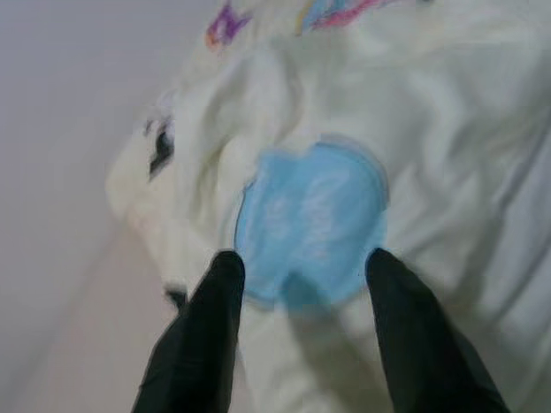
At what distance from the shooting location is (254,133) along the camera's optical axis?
20.3 cm

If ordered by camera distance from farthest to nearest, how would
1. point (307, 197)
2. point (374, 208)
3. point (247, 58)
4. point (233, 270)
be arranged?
point (247, 58)
point (307, 197)
point (374, 208)
point (233, 270)

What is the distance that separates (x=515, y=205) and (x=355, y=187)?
0.067 m

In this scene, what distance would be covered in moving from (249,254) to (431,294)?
87 mm

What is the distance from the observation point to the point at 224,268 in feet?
0.331

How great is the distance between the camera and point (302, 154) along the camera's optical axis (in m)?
0.143

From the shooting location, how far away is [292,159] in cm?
14.5

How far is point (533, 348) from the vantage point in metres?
0.143

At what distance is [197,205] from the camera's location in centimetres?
22.8

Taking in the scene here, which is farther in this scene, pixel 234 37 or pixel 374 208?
pixel 234 37

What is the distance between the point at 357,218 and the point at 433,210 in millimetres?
27

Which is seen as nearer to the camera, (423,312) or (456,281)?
(423,312)

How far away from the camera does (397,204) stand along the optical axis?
4.95 inches

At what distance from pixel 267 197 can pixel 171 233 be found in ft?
1.194

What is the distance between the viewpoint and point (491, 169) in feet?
0.449

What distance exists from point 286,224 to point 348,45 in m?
0.133

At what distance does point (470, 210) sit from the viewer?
131 mm

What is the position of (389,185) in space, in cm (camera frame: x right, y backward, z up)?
(4.0, -12.6, 0.7)

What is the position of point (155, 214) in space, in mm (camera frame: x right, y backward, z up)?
(-191, -576, -13)

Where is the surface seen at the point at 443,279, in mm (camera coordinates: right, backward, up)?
(59, -125, -26)

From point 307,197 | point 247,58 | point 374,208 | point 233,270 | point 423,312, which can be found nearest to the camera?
point 423,312

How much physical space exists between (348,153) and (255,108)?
0.091 m
